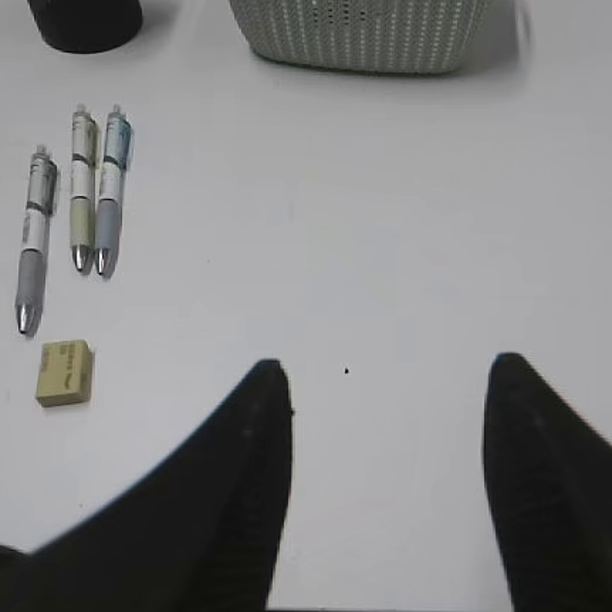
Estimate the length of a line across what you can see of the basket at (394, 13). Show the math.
True size ≈ 17.1 cm
Edges: (233, 13), (484, 13)
Size in the image = 484 − 233 = 251 px
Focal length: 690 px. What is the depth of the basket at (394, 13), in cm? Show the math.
Depth = focal length × true size ÷ size in the image = 690 × 17.1 ÷ 251 = 47.0 cm
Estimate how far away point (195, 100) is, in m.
0.482
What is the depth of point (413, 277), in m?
0.400
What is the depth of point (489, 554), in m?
0.313
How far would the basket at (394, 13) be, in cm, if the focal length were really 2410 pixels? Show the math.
Depth = focal length × true size ÷ size in the image = 2410 × 17.1 ÷ 251 = 164.2 cm
